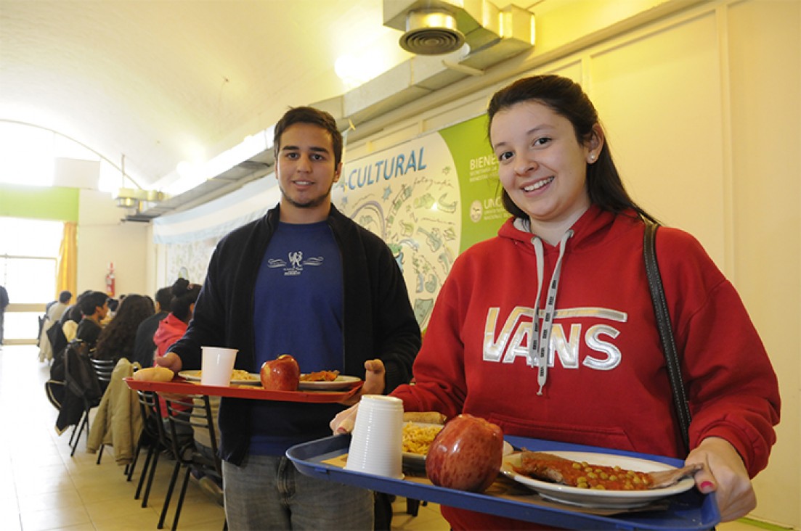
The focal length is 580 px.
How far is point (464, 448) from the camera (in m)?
0.814
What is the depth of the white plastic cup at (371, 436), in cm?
89.7
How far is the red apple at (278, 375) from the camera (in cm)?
161.3
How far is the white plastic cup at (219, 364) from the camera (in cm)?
170.3
